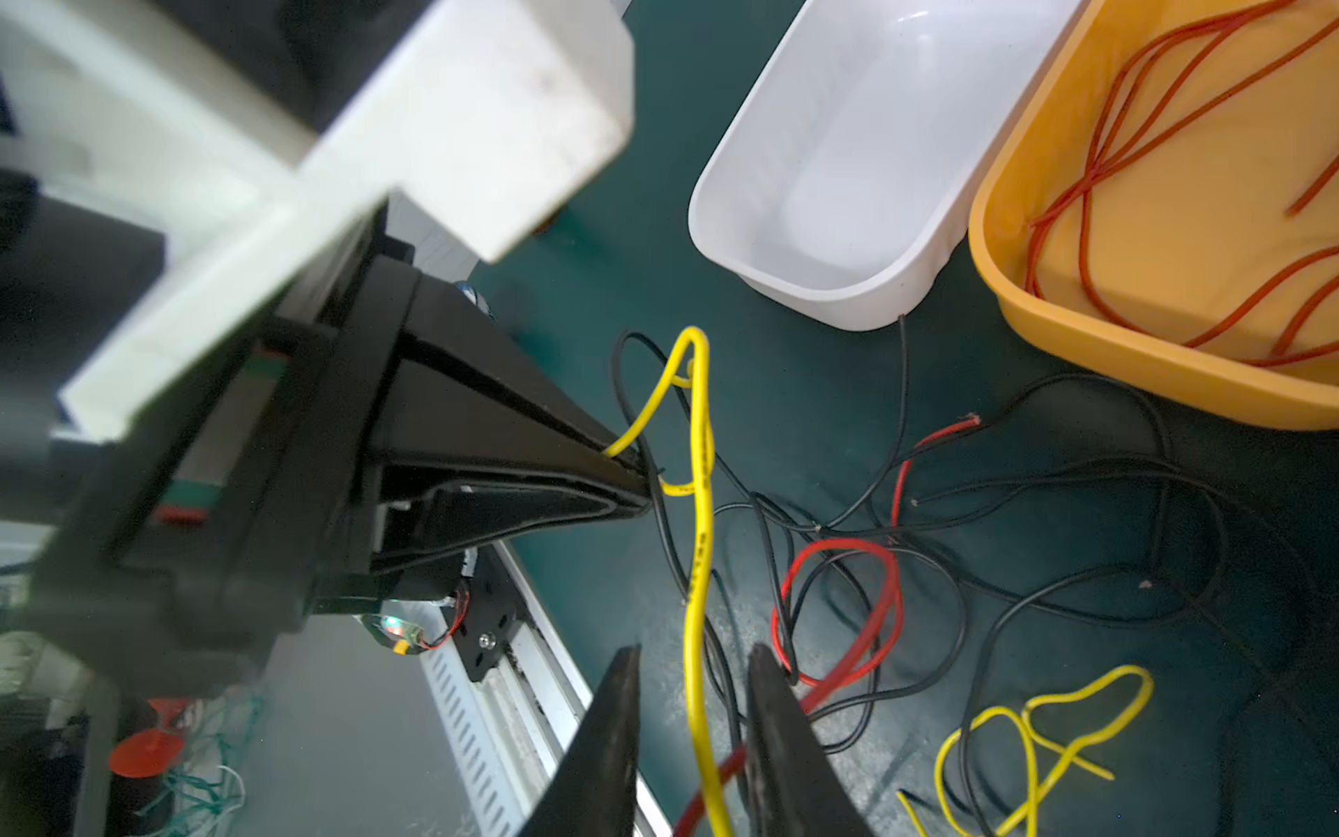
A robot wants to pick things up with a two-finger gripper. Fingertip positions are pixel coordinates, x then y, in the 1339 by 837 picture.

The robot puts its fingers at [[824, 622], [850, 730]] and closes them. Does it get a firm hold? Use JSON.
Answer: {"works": true}

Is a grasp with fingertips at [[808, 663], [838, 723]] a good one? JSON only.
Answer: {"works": true}

